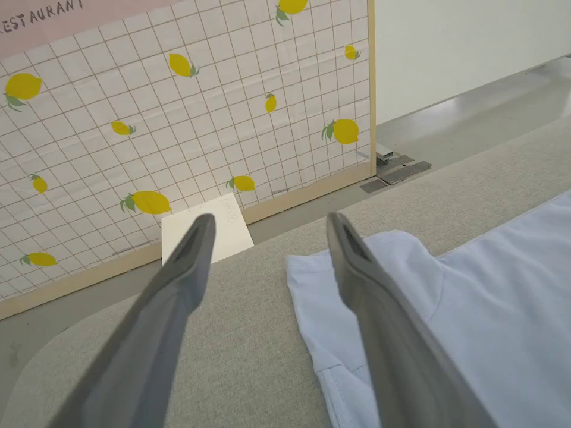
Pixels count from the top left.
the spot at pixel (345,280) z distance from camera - 0.087 metres
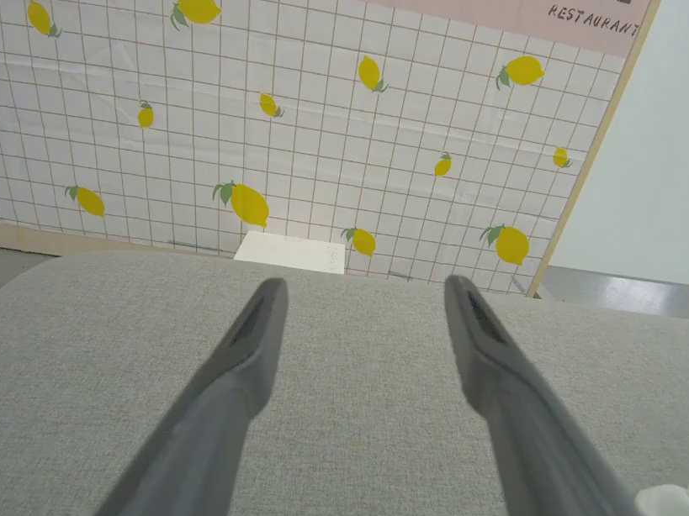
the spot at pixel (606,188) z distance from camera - 1.044 metres
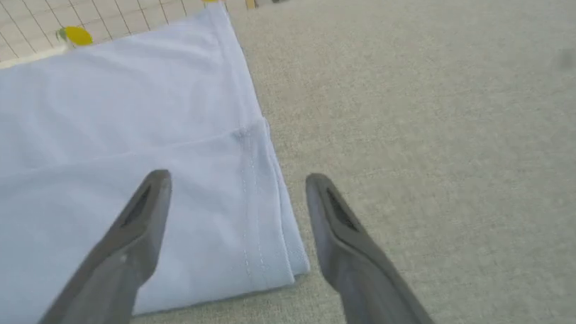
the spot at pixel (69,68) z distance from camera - 0.307 metres
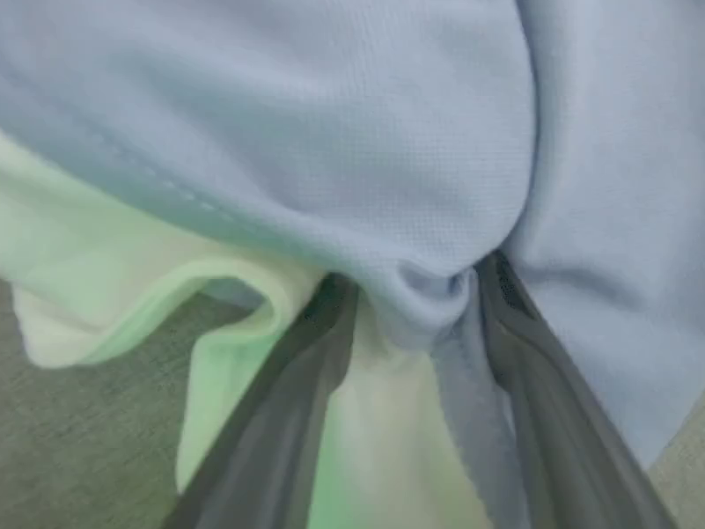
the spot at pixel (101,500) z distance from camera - 0.105 metres
